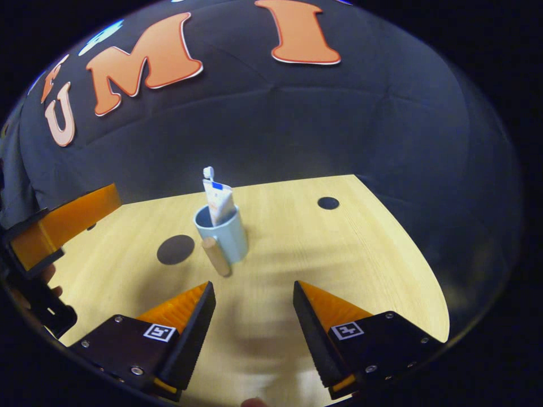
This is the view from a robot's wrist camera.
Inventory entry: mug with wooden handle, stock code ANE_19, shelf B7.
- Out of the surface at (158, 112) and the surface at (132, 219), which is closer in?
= surface at (158, 112)
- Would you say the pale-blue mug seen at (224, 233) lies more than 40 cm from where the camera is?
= no
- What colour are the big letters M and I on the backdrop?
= The big letters M and I are orange.
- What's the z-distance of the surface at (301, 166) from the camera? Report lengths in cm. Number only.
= 50.8
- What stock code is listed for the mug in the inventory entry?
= ANE_19
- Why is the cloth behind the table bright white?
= The cloth behind the table isn't white; it is dark, close to black.
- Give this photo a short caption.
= Gripper approaching a mug on a table
